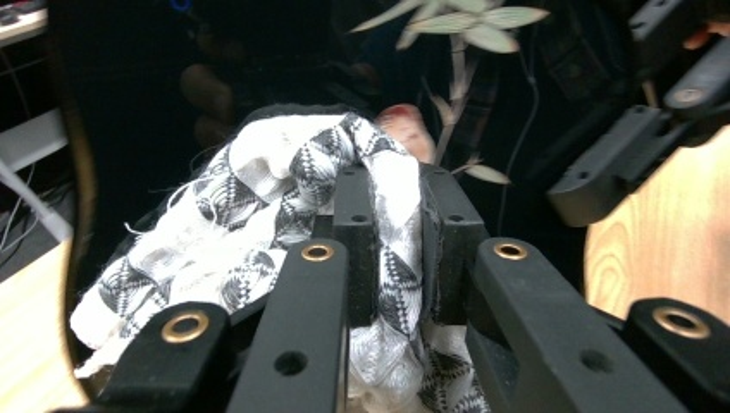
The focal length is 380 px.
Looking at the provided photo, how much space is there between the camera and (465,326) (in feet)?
0.286

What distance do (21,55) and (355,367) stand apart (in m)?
2.034

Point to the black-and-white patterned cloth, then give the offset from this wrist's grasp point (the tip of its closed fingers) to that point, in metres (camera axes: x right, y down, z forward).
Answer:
(284, 197), offset (-0.028, 0.002, 0.000)

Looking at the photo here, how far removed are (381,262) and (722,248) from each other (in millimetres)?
302

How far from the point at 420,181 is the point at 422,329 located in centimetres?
3.9

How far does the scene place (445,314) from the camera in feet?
0.277

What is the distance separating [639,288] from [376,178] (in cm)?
24.2

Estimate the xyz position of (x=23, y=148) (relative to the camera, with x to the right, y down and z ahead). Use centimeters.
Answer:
(-138.7, -23.7, 150.5)

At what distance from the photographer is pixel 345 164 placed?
4.12 inches

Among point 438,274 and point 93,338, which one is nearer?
point 438,274

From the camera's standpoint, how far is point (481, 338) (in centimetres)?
7.6

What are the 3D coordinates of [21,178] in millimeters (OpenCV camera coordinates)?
(-1511, -128, 1632)

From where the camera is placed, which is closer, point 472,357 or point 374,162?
point 472,357

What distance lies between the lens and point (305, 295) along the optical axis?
0.062 meters

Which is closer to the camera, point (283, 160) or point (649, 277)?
point (283, 160)

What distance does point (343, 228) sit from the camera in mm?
78

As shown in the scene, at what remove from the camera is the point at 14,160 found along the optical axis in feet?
4.874

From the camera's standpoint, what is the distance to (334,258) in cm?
7.1
